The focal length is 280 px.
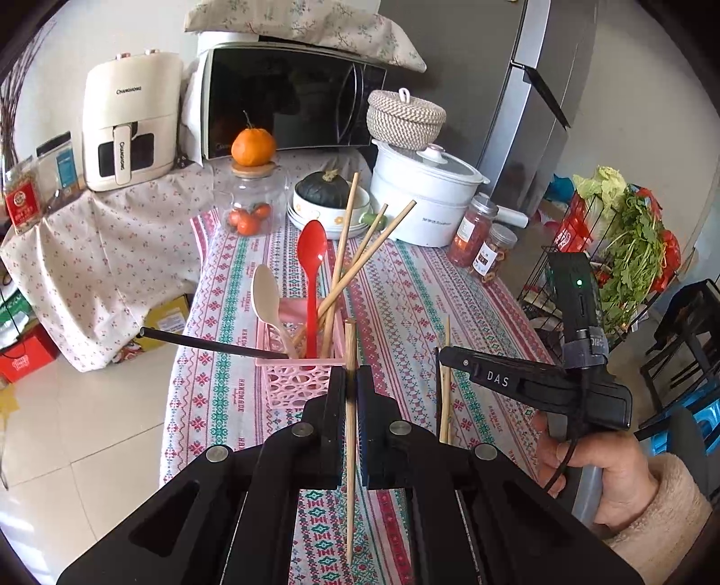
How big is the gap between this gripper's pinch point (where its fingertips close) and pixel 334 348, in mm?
135

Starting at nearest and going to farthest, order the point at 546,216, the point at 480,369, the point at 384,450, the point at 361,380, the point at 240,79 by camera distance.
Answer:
the point at 384,450 < the point at 361,380 < the point at 480,369 < the point at 240,79 < the point at 546,216

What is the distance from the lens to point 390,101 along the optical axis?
1.407 ft

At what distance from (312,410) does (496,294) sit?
1.750ft

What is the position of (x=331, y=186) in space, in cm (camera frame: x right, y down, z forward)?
(-3.7, -21.8, 48.0)

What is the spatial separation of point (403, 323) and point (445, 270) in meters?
0.194

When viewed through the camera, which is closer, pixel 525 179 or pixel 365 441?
pixel 365 441

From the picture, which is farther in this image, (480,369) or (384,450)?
(480,369)

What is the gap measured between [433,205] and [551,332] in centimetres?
44.3

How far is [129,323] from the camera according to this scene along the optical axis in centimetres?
47.5

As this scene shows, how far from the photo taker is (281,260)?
1.514ft

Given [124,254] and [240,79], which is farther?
[124,254]

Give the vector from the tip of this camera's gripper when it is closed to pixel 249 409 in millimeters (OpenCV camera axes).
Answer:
(-113, 81, 144)

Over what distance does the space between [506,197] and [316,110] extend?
0.652 meters

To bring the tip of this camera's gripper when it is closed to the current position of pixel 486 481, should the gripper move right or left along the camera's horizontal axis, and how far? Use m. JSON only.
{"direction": "right", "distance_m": 0.033}

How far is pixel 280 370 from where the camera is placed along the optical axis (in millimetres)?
228

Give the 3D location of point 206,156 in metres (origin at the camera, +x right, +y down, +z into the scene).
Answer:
(-0.297, -0.301, 0.449)

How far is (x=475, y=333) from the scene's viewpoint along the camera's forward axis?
0.428 metres

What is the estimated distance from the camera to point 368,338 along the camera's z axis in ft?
1.252

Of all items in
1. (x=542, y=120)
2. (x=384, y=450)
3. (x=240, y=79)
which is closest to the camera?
(x=384, y=450)

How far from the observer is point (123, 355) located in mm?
537

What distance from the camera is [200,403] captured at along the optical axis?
0.864 feet

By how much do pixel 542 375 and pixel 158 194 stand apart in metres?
0.689

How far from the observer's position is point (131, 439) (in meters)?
0.429

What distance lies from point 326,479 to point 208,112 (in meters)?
0.588

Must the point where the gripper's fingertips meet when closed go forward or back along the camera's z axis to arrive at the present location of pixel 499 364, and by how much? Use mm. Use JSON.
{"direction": "forward", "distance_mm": 27}

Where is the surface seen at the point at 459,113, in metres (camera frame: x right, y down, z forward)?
(0.313, -0.555, 0.620)
